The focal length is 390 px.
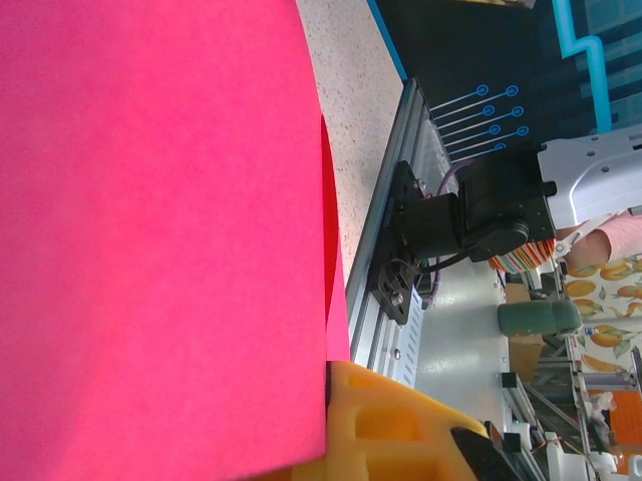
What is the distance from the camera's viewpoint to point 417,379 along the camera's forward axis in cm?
40.5

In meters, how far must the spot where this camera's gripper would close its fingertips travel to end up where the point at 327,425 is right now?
0.027

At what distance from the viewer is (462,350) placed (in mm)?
564

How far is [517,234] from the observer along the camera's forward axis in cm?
33.0

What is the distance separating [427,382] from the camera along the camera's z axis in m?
0.427

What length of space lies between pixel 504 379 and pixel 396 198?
1.678 ft

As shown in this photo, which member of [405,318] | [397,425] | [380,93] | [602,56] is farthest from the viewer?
[602,56]

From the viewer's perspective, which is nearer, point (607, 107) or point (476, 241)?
point (476, 241)

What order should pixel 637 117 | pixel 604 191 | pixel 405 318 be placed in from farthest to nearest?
pixel 637 117 > pixel 405 318 > pixel 604 191

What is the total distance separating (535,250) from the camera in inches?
26.32

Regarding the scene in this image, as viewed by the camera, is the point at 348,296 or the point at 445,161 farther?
the point at 445,161

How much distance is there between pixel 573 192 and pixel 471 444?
12.20 inches

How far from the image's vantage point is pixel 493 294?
32.50 inches

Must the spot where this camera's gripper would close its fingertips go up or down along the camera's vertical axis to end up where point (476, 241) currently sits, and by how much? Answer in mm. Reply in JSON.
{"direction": "up", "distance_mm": 33}

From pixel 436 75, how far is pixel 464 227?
0.355m

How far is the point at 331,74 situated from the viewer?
373 mm

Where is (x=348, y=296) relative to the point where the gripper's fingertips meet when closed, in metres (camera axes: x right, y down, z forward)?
(0.021, 0.012, 0.227)

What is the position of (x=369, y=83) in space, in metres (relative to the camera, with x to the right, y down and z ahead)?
(0.057, -0.182, 0.453)

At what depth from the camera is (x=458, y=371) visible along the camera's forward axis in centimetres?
52.6

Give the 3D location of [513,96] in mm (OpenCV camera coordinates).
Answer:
(298, -223, 601)

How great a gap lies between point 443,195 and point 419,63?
316mm

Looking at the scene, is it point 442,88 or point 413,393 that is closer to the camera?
point 413,393

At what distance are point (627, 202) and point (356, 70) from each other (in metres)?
0.282

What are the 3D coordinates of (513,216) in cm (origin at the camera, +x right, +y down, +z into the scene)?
(16.4, -2.0, 33.1)

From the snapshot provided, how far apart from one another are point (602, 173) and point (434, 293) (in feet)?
0.736

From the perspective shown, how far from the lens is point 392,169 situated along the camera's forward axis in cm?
45.8

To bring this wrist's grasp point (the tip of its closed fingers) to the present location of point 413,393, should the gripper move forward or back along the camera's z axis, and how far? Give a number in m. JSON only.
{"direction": "back", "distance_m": 0.020}
